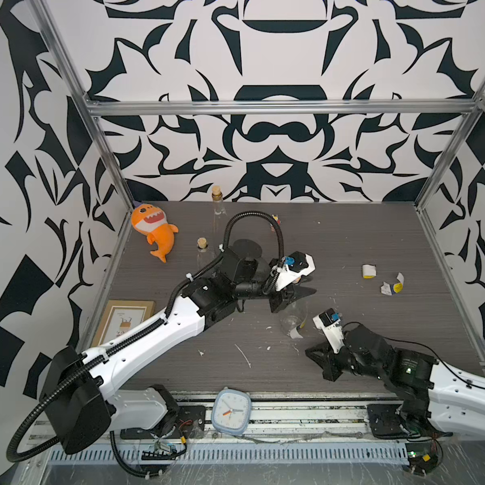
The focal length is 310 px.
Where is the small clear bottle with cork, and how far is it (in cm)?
(202, 243), 76.5 cm
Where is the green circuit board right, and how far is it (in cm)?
(422, 457), 71.9 cm
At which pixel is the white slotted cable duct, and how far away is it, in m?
(340, 453), 0.721 m
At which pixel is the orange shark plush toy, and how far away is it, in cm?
(158, 231), 106.1 cm
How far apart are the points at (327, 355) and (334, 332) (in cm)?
5.6
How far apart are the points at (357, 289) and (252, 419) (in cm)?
49.7
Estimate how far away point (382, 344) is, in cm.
59.1
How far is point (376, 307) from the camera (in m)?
0.953
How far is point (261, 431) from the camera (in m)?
0.747
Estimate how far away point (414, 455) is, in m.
0.731
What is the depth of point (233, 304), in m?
0.563
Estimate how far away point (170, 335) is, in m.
0.478
